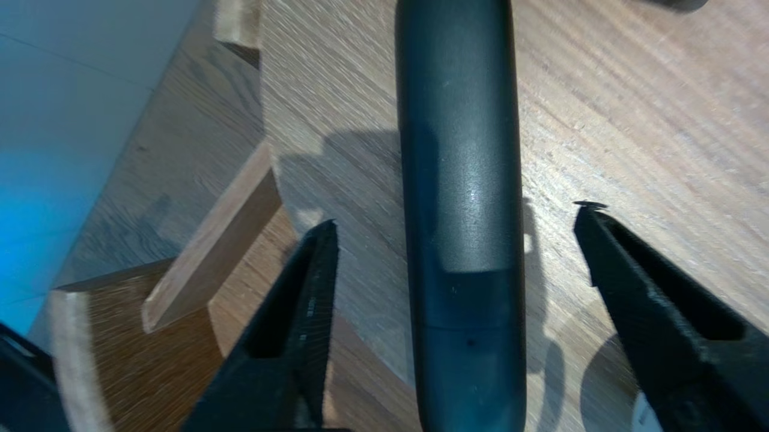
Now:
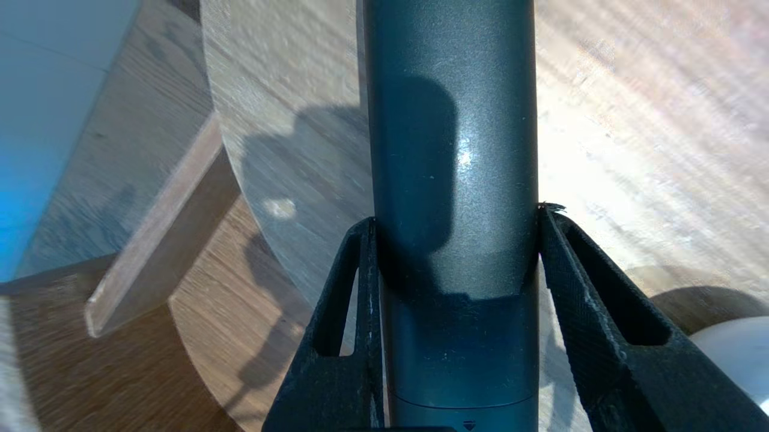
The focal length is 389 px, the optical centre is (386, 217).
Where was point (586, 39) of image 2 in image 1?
[584, 93]
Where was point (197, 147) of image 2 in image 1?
[247, 170]
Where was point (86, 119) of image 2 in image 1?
[131, 133]
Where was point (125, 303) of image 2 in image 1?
[175, 304]
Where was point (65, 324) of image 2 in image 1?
[127, 319]
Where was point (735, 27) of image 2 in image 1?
[715, 87]
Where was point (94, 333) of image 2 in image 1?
[148, 329]
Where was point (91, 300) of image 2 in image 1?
[148, 299]
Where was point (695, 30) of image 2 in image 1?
[678, 89]
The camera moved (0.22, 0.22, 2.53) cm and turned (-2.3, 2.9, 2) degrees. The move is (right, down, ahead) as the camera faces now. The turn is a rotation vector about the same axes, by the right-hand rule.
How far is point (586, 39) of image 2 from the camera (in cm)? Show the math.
In image 1: (584, 93)
Lens distortion: small
With the camera's turn undone = (584, 93) rotated by (2.3, -2.9, -2) degrees = (558, 72)
Parallax in y = 72 - 39 = 33 px
Pixels from centre = 72 - 217 = -145 px
Depth = (focal length × move down - pixels from centre × move ahead) / parallax = (389 × 0.22 - (-145) × 2.53) / 33 = (85.58 - (-366.85)) / 33 = 452.43 / 33 = 13.7 cm
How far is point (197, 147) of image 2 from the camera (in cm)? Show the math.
In image 1: (247, 170)
Lens distortion: small
With the camera's turn undone = (247, 170) rotated by (2.3, -2.9, -2) degrees = (222, 158)
Parallax in x = 222 - 197 = 25 px
Pixels from centre = 222 - 386 = -164 px
Depth = (focal length × move right - pixels from centre × move ahead) / parallax = (389 × 0.22 - (-164) × 2.53) / 25 = (85.58 - (-414.92)) / 25 = 500.5 / 25 = 20.0 cm
